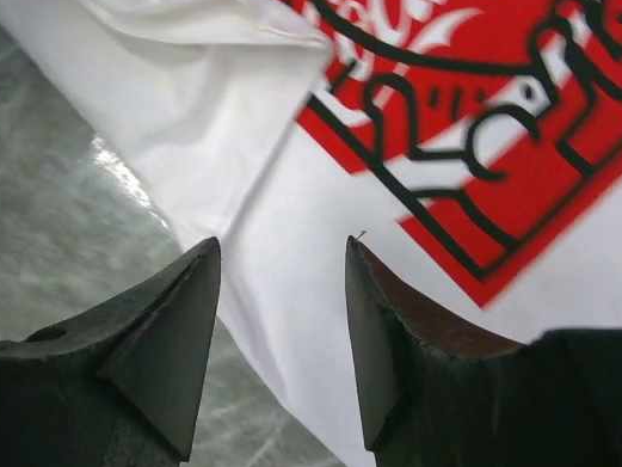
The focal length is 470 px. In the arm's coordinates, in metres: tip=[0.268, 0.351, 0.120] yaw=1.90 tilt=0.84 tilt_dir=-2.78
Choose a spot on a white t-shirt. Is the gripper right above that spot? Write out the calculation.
White t-shirt: at (493, 160)
Going straight down, the gripper lands at: (296, 220)
Gap right in the picture ≈ 0.107 m
Gap up in the picture ≈ 0.033 m
Picture right, in the arm's axes = (cos(yaw), sin(yaw)) = (cos(1.90), sin(1.90)) = (-0.323, 0.946)
Picture up, in the arm's axes = (-sin(yaw), cos(yaw)) = (-0.946, -0.323)
Move = gap right × picture right + gap up × picture up = 0.107 × (-0.323, 0.946) + 0.033 × (-0.946, -0.323) = (-0.066, 0.091) m
Goal = tip + move = (0.268, 0.351) + (-0.066, 0.091) = (0.202, 0.442) m
Distance to move = √((-0.066)² + 0.091²) = 0.112 m
Lined up (within 0.02 m)? 0.112 ≥ 0.02, so no
